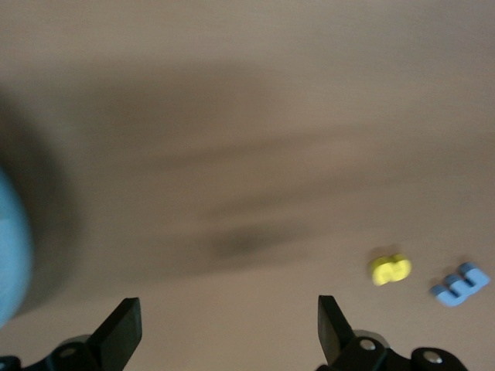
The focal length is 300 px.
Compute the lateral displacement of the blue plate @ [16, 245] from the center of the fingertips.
left by 12.6 centimetres

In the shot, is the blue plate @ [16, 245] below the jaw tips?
no

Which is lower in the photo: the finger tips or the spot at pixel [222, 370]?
the spot at pixel [222, 370]

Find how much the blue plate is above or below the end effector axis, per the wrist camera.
up by 2.8 centimetres

